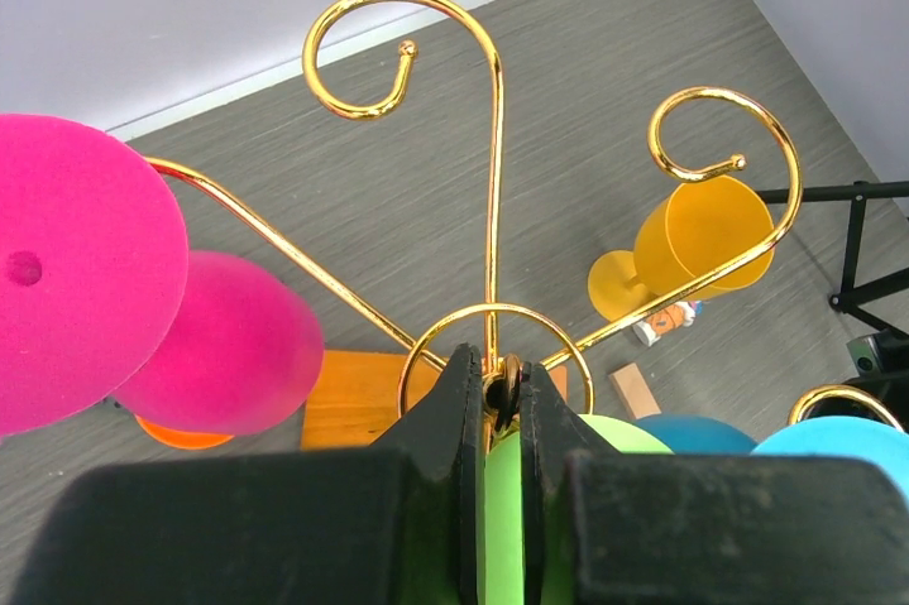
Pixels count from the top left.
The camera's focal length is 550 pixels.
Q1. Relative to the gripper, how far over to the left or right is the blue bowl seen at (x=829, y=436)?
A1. Right 86 millimetres.

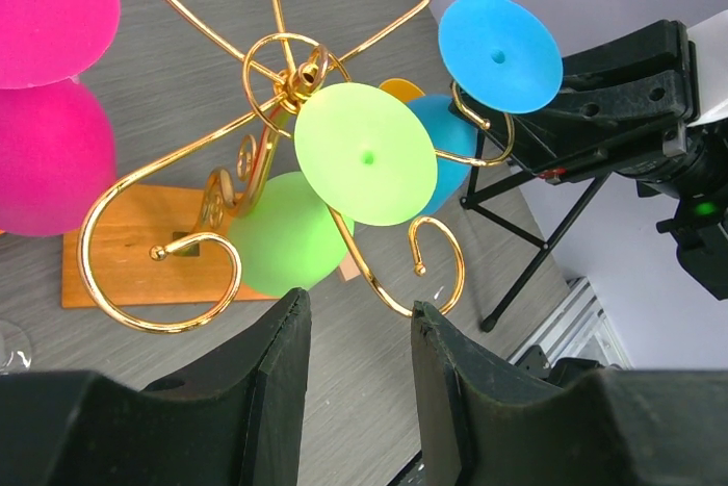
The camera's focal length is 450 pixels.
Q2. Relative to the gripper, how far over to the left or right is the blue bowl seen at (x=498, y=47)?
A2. Right 75 millimetres.

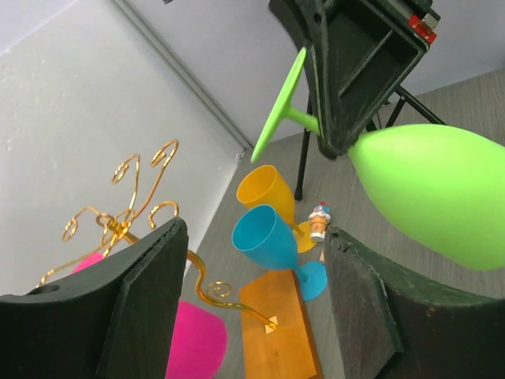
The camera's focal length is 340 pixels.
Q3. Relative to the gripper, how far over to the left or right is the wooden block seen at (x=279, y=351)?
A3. Right 30 millimetres.

